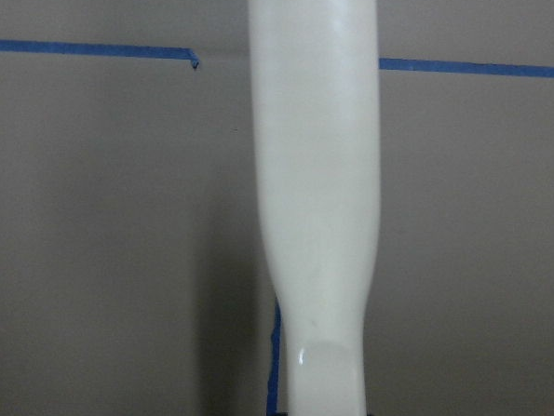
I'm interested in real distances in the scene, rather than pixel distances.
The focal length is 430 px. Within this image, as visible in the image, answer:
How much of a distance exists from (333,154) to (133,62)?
1.057 ft

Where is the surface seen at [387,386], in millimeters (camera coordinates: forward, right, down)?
(421, 109, 176)

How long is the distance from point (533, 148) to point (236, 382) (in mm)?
361

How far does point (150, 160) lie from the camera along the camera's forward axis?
39.4 cm

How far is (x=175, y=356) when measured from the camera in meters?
0.411

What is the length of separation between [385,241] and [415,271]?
4.2 centimetres

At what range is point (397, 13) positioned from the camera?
1.277 ft

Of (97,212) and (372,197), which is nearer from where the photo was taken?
(372,197)

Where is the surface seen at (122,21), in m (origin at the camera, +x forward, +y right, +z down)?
(0.382, -0.137, -0.165)

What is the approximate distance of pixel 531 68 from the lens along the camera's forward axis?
0.397 meters

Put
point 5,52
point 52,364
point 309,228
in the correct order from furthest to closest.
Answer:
point 52,364
point 5,52
point 309,228

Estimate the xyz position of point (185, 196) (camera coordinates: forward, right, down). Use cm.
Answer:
(39.9, -8.4, -1.0)

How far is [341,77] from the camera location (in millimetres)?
122

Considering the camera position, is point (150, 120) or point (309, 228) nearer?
point (309, 228)

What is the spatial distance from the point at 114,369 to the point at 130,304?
2.58 inches

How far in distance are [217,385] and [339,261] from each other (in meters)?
0.340

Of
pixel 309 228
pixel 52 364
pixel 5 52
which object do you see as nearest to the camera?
pixel 309 228

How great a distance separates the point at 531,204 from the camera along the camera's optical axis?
0.409 meters

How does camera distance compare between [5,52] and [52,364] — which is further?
[52,364]

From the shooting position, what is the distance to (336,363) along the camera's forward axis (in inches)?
4.84

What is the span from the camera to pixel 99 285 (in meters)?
0.403

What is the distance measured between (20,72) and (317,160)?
371 millimetres

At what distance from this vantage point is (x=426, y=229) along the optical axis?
40.8cm
